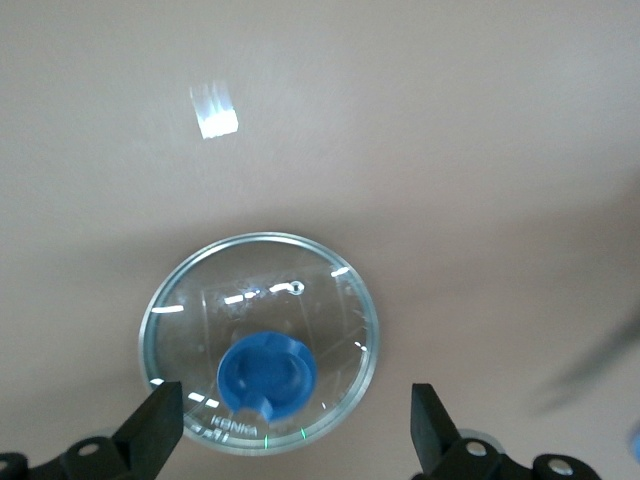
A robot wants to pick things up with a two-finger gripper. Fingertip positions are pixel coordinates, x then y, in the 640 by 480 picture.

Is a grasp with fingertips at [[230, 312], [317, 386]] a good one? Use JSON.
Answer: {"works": true}

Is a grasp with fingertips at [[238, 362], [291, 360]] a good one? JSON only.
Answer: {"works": false, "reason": "too_narrow"}

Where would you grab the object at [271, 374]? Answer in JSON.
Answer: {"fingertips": [[256, 416], [282, 304]]}

